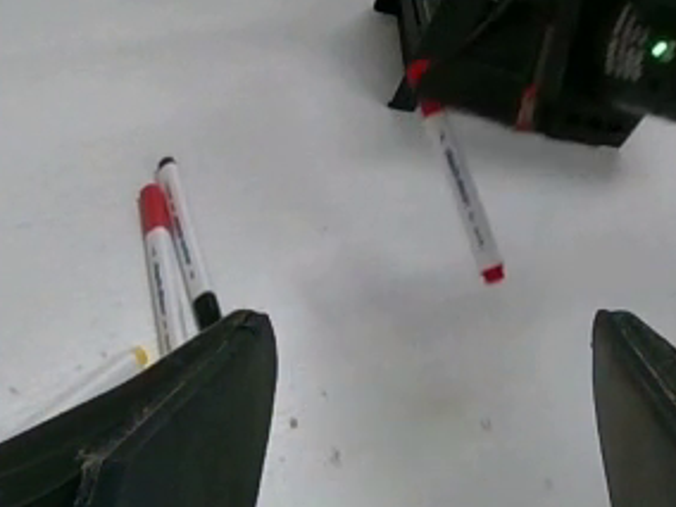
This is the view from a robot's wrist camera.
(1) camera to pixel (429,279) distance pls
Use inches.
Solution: 22.0
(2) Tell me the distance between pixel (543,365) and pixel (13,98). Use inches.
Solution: 13.4
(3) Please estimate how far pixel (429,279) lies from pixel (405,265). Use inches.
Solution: 0.7
